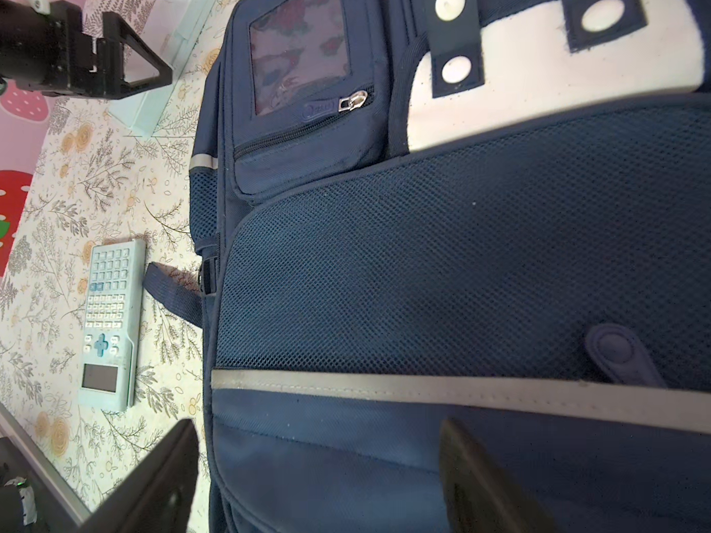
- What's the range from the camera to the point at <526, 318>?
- 12.9 centimetres
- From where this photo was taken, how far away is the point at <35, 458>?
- 38.3 centimetres
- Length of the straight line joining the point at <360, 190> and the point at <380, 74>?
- 7.9 centimetres
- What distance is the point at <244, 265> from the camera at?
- 19.3 centimetres
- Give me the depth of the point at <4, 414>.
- 42.4 centimetres
